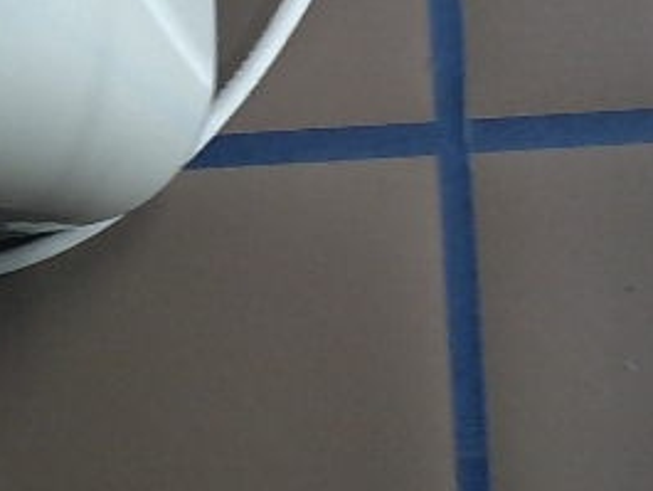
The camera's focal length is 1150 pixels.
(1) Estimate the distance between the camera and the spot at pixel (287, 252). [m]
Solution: 0.341
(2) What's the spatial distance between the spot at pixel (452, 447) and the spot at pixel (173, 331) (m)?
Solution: 0.090
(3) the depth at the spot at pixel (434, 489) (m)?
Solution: 0.334
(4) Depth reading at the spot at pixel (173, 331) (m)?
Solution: 0.344
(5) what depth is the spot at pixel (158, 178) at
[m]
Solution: 0.313
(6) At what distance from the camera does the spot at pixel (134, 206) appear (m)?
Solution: 0.319
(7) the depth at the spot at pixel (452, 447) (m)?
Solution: 0.334
